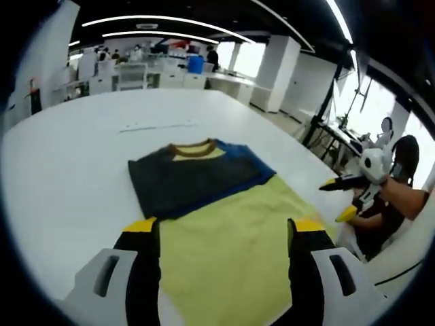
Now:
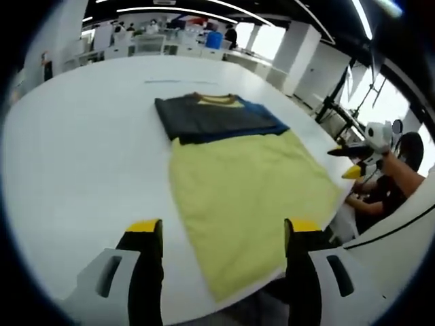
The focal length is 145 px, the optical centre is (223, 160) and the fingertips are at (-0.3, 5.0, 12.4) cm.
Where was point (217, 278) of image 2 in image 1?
out of view
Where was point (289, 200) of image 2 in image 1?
[278, 262]
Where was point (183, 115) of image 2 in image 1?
[157, 183]
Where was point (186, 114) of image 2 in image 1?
[160, 181]
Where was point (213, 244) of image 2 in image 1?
[200, 314]
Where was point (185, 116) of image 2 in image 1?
[159, 184]
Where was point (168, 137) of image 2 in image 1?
[143, 214]
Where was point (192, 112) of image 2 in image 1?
[166, 176]
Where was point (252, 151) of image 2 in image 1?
[235, 215]
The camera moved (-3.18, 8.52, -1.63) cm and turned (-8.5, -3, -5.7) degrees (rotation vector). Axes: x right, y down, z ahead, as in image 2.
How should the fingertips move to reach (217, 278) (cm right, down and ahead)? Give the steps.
Same point in image 1: out of view, so can't triangulate
Estimated depth ≈ 12.1 cm
Right of the camera ≈ -0.6 cm
Down from the camera ≈ 13.1 cm
From the fingertips = (right, down, depth) - fingertips = (-0.6, 13.1, 12.1) - (-0.3, 5.0, 12.4) = (-0.3, 8.1, -0.3) cm
Would closing now pinch that exact spot? no
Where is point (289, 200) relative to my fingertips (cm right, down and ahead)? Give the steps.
Same point in image 1: (278, 262)
Lens distortion: too large to triangulate
Estimated depth ≈ 22.4 cm
Right of the camera ≈ 11.4 cm
Down from the camera ≈ 7.0 cm
From the fingertips = (right, down, depth) - fingertips = (11.4, 7.0, 22.4) - (-0.3, 5.0, 12.4) = (11.7, 2.0, 10.0) cm
Would closing now pinch that exact spot? no
